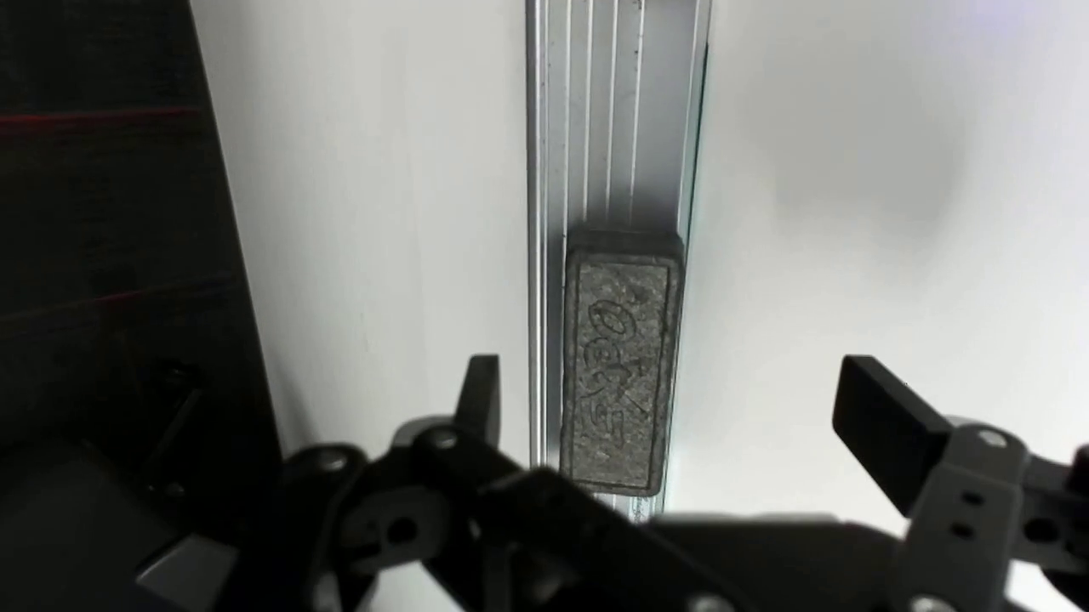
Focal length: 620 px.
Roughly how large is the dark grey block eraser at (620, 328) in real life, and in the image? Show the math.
True span ≈ 12.2 cm
Opposite edges: (612, 492), (626, 232)
Apparent span = √((626 - 612)² + (492 - 232)²) = 260 px
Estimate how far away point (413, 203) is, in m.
0.511
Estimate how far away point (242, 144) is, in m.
0.955
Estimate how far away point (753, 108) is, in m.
0.252
